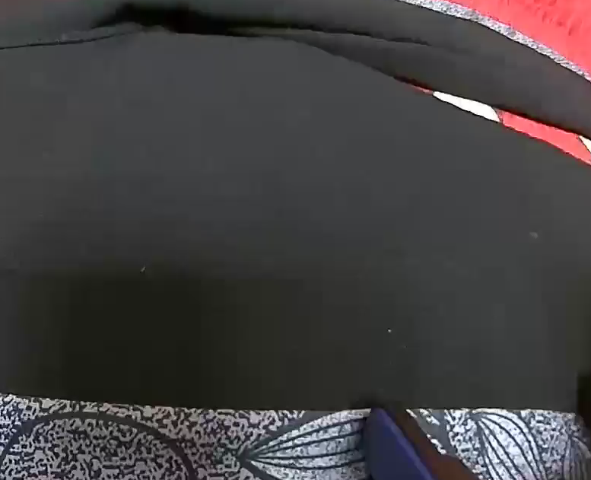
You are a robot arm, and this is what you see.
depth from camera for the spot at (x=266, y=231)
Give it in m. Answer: 0.133 m.
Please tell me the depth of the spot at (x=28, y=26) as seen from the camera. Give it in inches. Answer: 6.4 in.
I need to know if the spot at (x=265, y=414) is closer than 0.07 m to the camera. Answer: No.
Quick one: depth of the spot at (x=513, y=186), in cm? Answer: 17.6 cm.
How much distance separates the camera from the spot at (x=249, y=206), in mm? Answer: 136 mm.
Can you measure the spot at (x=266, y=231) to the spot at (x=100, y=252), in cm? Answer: 4.7 cm.
